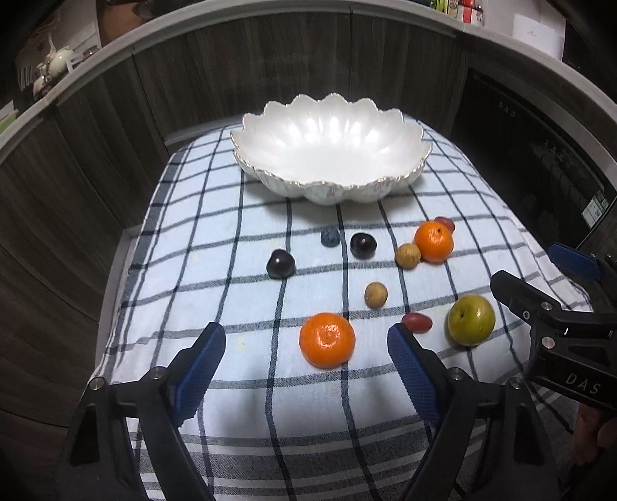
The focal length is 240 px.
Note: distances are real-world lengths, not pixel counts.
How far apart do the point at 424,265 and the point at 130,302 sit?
1.108 feet

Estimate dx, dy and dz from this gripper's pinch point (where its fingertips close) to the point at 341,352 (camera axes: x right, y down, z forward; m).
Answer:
(0.028, 0.034, 0.039)

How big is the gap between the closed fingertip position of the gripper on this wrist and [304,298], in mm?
95

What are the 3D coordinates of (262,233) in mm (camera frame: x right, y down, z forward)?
(-50, -34, 272)

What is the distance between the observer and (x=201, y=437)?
14.7 cm

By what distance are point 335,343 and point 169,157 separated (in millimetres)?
778

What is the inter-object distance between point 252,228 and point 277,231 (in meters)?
0.032

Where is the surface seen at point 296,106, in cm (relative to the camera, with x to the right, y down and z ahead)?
(-1.6, -28.4, 36.7)

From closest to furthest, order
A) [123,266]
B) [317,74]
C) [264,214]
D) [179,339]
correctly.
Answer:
[179,339], [264,214], [317,74], [123,266]

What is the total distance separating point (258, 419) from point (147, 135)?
0.795 m

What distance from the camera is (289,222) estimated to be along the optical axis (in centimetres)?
28.2

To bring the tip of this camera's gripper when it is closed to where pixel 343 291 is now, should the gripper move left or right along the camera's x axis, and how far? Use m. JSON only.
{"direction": "right", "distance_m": 0.037}

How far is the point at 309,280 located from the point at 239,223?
0.117 metres

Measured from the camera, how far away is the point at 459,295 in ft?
0.704

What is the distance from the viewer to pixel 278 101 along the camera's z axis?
0.568m

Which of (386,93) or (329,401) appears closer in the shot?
(329,401)

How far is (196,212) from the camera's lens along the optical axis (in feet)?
0.973

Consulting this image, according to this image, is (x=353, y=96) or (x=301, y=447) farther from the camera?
(x=353, y=96)

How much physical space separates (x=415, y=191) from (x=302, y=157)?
0.593ft

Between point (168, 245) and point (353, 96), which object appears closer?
point (168, 245)

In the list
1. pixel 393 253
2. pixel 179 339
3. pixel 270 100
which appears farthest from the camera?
pixel 270 100

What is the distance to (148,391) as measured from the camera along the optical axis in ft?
0.190

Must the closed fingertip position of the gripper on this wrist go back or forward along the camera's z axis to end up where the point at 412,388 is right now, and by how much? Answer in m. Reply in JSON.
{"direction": "back", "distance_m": 0.050}

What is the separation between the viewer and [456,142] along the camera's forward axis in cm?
64.1

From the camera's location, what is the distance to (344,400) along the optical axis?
0.557ft

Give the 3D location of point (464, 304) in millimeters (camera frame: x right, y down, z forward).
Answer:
(142, 38, 176)

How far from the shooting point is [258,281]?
0.238m
